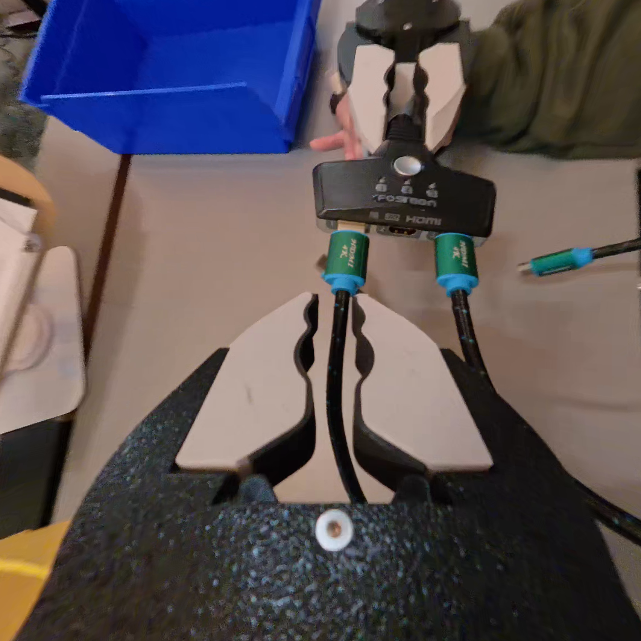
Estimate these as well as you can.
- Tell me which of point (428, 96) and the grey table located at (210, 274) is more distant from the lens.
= grey table located at (210, 274)
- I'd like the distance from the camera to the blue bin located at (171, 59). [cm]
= 44.6
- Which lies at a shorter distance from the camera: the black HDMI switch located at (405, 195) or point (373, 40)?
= black HDMI switch located at (405, 195)
